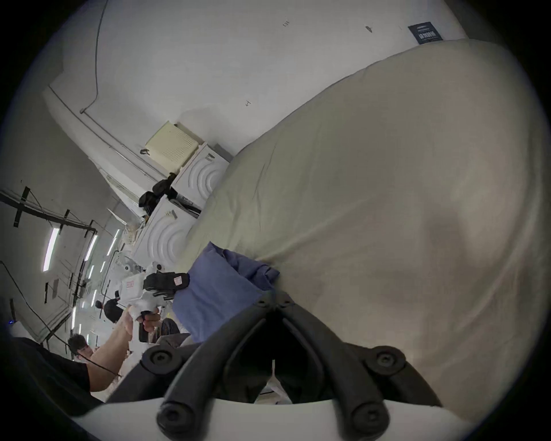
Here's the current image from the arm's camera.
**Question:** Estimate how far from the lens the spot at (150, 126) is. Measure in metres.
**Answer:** 1.447 m.

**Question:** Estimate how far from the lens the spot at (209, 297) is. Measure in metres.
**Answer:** 0.234 m.

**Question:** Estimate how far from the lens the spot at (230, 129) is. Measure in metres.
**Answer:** 1.293 m.

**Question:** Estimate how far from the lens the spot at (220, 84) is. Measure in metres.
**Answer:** 0.900 m.

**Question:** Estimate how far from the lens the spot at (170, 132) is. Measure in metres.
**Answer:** 1.260 m.

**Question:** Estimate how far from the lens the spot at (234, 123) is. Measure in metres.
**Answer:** 1.219 m.

